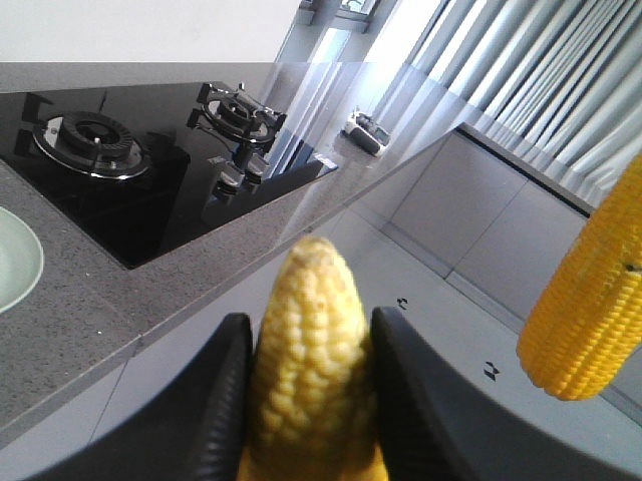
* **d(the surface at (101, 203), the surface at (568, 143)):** 3087 mm
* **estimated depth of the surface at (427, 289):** 2845 mm
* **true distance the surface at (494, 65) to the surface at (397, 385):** 3425 mm
